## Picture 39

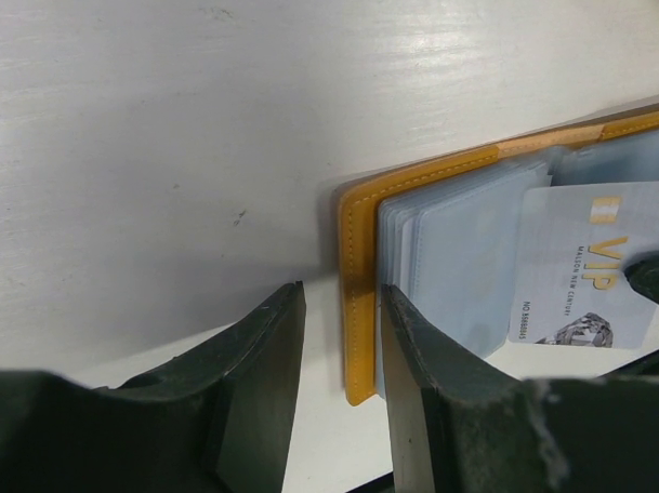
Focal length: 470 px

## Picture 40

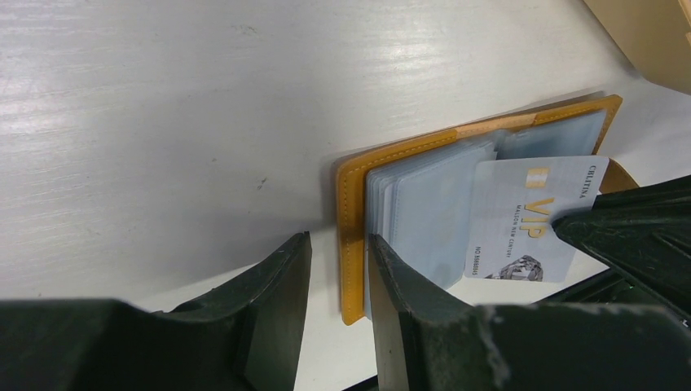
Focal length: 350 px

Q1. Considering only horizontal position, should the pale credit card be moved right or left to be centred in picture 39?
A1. Left

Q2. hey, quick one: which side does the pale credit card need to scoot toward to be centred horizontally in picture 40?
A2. Left

